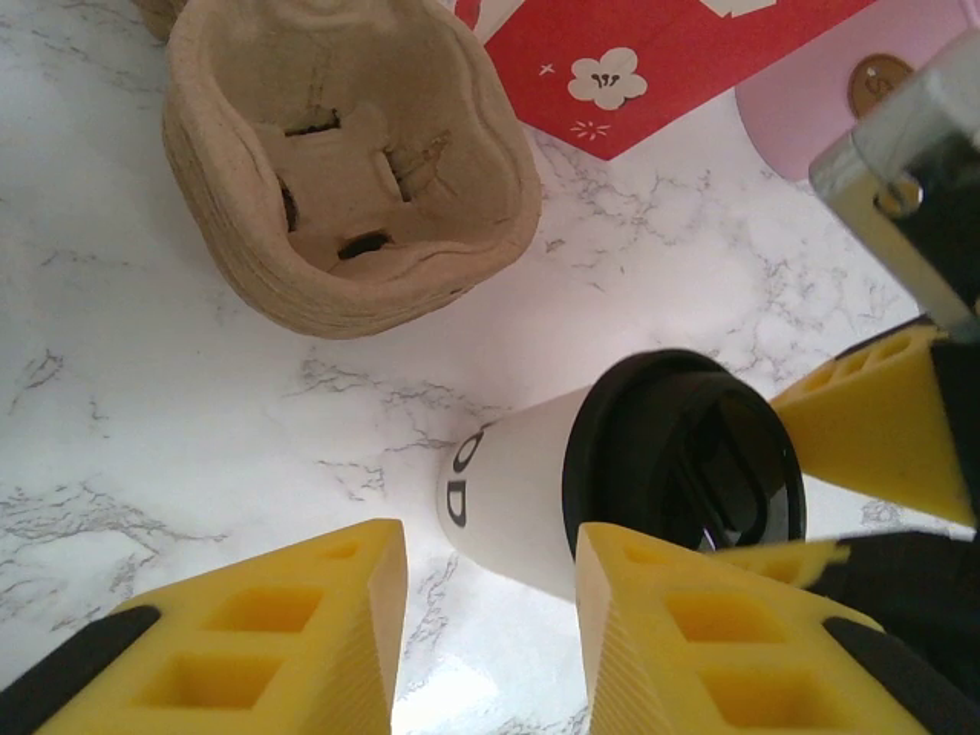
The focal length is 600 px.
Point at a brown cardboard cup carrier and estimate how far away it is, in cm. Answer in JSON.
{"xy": [348, 152], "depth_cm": 21.7}
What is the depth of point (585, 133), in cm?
31.9
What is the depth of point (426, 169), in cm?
22.2
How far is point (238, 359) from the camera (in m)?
0.220
